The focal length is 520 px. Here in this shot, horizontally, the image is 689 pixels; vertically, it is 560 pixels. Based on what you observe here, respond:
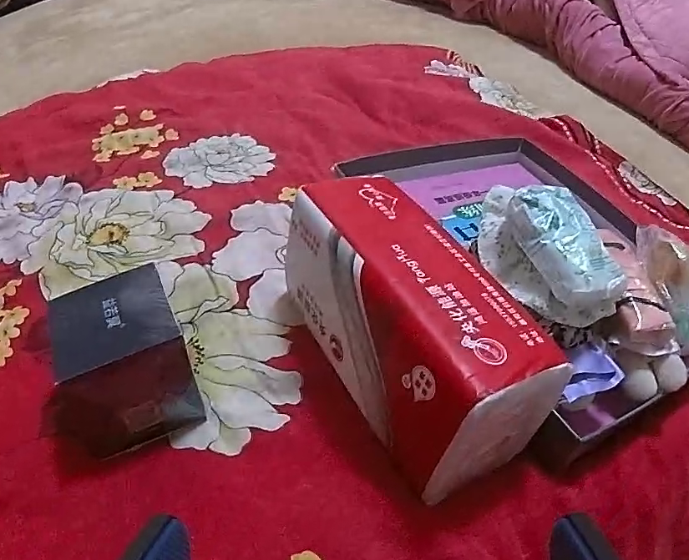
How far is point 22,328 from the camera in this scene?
1.067ft

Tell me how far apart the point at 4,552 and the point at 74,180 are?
375 millimetres

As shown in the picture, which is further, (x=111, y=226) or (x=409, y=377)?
(x=111, y=226)

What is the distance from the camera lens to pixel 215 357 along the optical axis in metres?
0.320

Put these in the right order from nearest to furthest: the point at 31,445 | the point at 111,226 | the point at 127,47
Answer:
the point at 31,445
the point at 111,226
the point at 127,47

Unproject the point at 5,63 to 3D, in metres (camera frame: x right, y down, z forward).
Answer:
(-0.705, -0.495, 0.841)

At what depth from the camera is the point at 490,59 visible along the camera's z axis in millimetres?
836

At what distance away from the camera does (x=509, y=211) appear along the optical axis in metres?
0.286

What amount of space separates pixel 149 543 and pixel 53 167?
1.708ft

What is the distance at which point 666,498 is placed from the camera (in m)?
0.257

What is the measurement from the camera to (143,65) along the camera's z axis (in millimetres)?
725

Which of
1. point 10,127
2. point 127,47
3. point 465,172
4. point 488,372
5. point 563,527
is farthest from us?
point 127,47

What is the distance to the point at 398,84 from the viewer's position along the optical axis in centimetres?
62.3

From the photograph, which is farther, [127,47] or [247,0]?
[247,0]

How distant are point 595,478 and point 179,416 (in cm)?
24.9

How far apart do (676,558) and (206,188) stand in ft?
1.620

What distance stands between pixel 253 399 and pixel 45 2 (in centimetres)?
173.4

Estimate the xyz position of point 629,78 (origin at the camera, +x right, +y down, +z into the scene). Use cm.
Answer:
(46.8, -36.8, 73.1)

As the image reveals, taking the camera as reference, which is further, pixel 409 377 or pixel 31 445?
pixel 31 445

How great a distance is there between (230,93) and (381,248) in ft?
1.429

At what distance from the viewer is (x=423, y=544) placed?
225 mm

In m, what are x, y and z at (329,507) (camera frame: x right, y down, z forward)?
(-0.008, 0.114, 0.240)

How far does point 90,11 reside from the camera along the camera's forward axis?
111.2 cm
